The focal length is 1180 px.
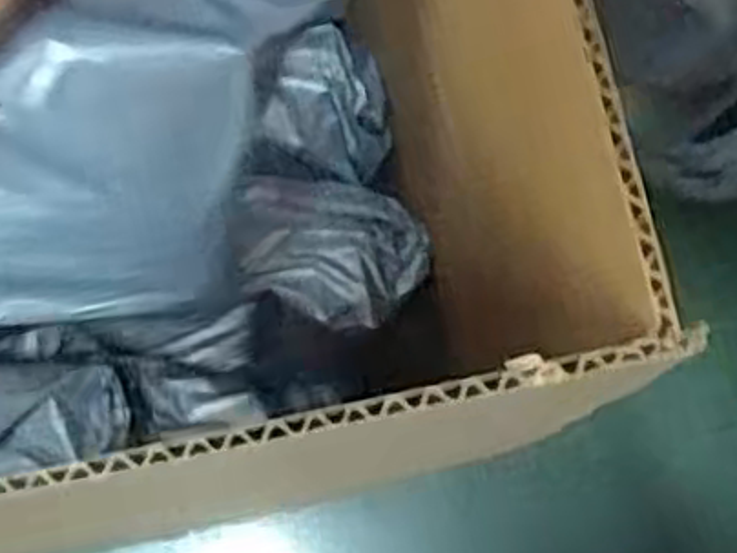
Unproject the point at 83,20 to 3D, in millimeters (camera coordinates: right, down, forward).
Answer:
(-80, -72, 327)

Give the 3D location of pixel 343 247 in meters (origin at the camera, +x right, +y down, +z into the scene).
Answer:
(-0.012, -0.013, 0.539)

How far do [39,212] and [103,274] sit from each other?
3.0 centimetres

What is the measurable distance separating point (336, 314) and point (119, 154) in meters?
0.21

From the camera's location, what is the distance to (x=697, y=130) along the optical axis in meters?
0.70

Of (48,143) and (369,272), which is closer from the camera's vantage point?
(48,143)

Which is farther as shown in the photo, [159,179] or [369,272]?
[369,272]

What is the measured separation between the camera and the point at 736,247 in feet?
2.60

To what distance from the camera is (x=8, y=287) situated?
1.161ft

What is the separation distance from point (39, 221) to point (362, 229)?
0.712ft

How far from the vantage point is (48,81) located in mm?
321

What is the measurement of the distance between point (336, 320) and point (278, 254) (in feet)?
0.13

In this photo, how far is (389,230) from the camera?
0.54 metres

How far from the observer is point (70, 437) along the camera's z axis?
1.728ft

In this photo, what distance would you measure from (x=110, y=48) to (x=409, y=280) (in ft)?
0.77

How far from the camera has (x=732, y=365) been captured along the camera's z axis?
773 mm

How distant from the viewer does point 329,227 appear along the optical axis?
0.54m

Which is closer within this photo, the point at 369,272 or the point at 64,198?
the point at 64,198

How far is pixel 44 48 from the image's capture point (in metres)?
0.32

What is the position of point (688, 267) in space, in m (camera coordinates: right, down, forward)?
(0.204, -0.006, 0.781)

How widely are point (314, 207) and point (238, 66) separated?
0.21 m
